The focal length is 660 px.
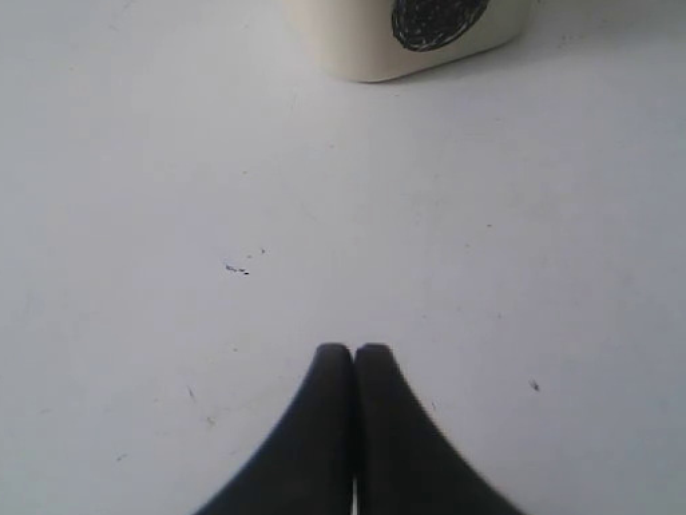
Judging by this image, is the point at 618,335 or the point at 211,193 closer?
the point at 618,335

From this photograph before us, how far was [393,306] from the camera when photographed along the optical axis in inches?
11.28

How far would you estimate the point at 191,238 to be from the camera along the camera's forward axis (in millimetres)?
333

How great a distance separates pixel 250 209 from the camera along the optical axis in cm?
34.4

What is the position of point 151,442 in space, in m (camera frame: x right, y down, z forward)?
(-0.072, 0.069, 0.253)

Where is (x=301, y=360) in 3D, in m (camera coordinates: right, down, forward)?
(-0.017, 0.042, 0.272)

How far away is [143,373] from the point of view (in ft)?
0.905

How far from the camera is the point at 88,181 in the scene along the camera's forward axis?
378mm

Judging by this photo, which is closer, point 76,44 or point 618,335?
point 618,335

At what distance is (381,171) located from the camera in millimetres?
356

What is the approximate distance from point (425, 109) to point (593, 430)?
221mm

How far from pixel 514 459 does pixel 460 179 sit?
0.157 metres

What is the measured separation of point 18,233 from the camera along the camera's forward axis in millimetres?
351

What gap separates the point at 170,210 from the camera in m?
0.351

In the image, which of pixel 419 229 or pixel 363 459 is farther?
pixel 419 229

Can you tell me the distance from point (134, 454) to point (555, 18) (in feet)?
1.281

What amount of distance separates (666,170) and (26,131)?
379 mm
